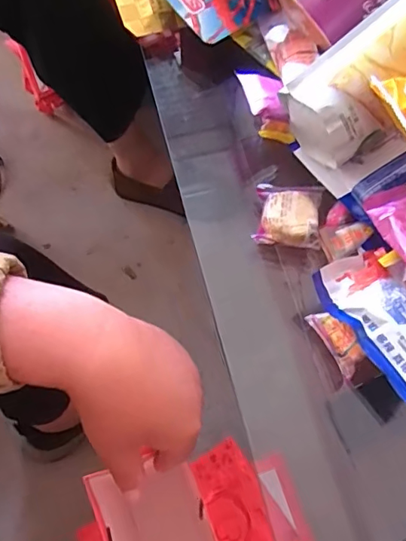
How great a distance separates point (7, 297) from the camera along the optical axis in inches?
12.19

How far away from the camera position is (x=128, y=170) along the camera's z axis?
950mm

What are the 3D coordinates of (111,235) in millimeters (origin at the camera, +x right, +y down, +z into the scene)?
(-173, -65, 976)

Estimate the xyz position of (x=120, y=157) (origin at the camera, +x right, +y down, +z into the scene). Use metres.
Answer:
(-0.150, -0.208, 0.951)

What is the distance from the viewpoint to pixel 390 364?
0.342 meters

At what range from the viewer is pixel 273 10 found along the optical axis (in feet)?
1.627

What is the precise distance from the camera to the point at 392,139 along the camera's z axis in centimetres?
40.9

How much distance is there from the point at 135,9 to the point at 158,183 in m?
0.458

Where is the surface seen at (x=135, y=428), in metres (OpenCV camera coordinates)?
(-0.042, 0.101, 0.328)

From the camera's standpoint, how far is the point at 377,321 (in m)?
0.347

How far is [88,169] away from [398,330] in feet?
2.643

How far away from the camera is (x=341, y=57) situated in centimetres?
37.3

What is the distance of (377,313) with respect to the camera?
347 mm

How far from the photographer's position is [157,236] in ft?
3.135

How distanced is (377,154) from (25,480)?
0.694m
